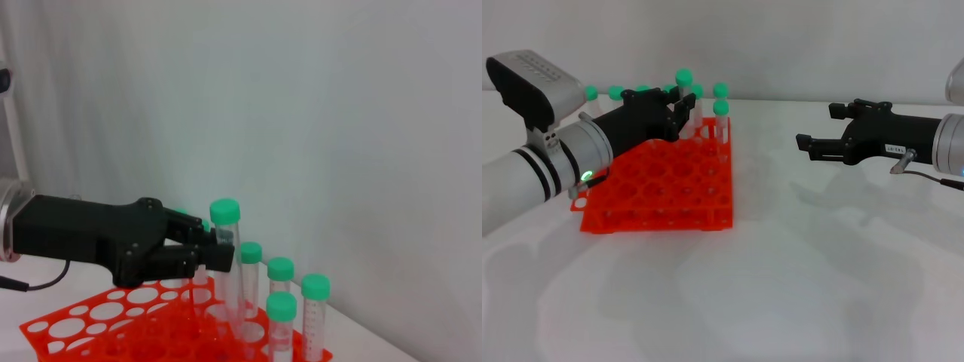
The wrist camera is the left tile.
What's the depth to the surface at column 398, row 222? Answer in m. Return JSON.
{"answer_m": 0.387}
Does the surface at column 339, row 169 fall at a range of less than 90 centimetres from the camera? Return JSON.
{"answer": true}
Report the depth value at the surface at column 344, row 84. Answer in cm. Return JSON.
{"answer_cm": 40.0}
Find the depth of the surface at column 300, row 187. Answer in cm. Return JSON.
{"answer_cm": 46.5}
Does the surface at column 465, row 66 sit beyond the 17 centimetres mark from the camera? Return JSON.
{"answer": true}
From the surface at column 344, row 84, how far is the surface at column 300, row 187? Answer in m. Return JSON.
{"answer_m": 0.115}
